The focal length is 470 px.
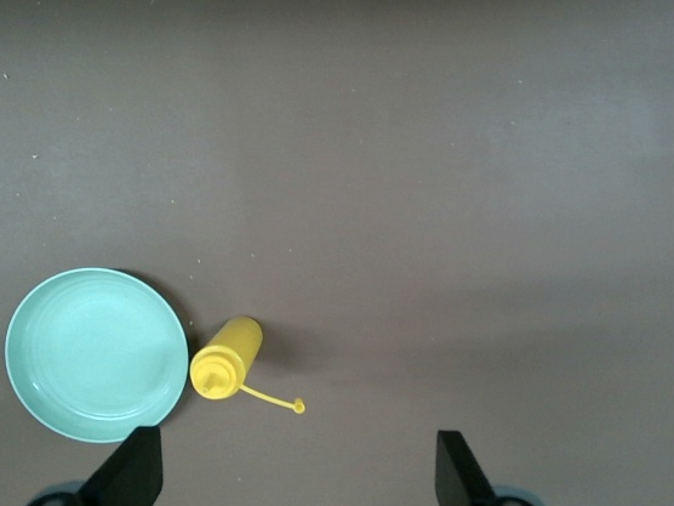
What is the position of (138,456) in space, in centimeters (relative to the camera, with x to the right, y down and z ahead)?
(-5.6, 5.8, 13.0)

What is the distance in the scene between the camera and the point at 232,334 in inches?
17.72

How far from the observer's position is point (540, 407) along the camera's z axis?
56.1 centimetres

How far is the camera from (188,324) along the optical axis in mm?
535

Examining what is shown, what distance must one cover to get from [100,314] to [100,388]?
8.7cm

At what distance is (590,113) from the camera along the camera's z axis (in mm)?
536

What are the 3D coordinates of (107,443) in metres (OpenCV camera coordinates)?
(-0.272, 0.226, 0.542)

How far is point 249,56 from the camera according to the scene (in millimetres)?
514

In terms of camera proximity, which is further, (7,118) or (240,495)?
(240,495)

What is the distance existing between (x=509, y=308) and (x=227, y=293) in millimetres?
329

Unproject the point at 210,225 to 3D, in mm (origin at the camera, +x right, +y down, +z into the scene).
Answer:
(-142, -31, 527)

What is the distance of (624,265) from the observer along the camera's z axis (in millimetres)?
552

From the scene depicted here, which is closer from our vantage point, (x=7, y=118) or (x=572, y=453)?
(x=7, y=118)

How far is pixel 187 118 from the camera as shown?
51.6cm

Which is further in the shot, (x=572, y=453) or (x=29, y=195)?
(x=572, y=453)

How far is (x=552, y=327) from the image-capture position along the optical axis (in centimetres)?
55.3

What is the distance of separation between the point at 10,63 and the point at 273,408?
1.561ft

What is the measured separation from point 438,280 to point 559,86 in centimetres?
25.7

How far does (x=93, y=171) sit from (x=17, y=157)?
0.08m

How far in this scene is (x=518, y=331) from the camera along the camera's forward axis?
552 mm

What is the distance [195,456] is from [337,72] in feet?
1.55
